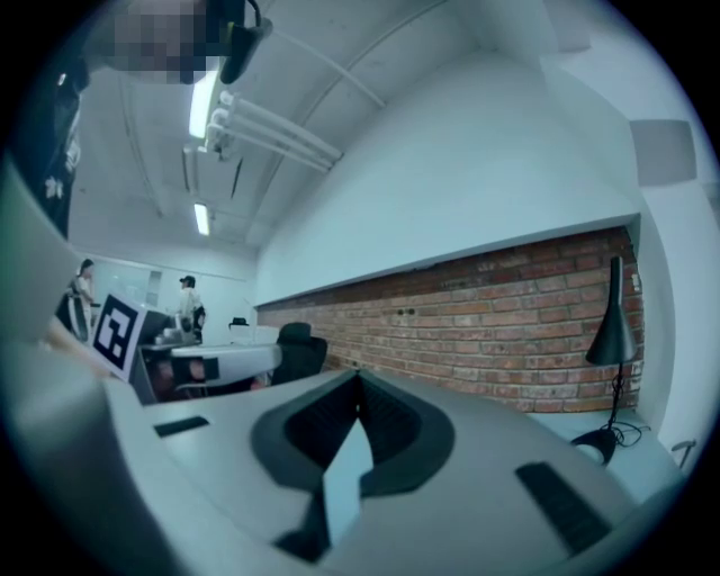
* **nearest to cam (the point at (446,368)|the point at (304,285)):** point at (446,368)
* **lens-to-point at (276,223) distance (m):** 3.08
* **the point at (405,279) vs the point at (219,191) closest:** point at (405,279)
